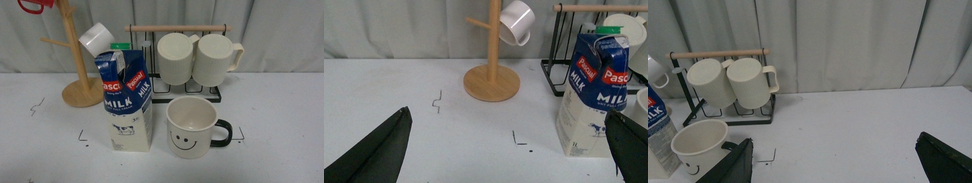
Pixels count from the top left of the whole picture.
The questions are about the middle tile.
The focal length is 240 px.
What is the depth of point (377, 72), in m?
0.57
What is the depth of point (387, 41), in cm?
57.5
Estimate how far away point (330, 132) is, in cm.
40.9
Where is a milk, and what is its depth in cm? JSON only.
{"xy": [594, 92], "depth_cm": 30.4}
